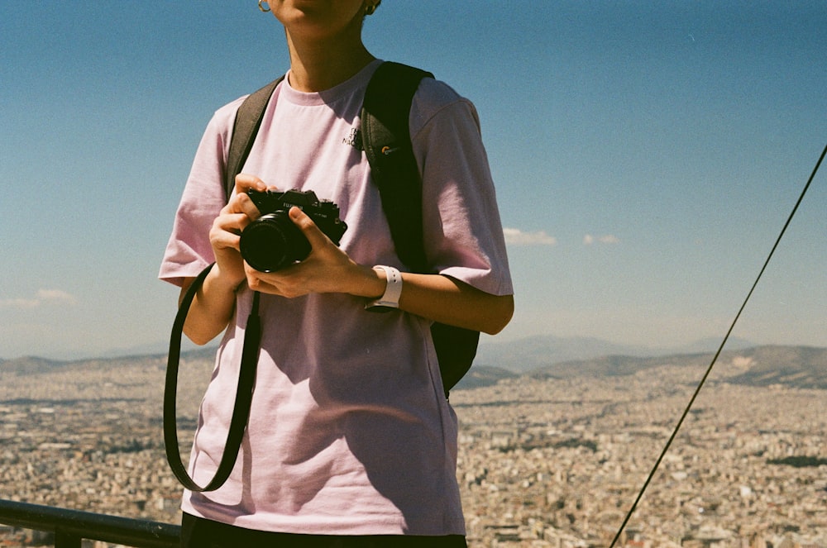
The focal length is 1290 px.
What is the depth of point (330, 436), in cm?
166.1
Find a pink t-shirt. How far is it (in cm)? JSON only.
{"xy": [332, 349], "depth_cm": 168.2}
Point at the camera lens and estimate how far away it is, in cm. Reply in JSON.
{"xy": [273, 242], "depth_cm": 165.0}
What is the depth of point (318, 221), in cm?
166.8
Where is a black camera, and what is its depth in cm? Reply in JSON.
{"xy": [281, 231], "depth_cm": 164.1}
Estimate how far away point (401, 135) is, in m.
1.739
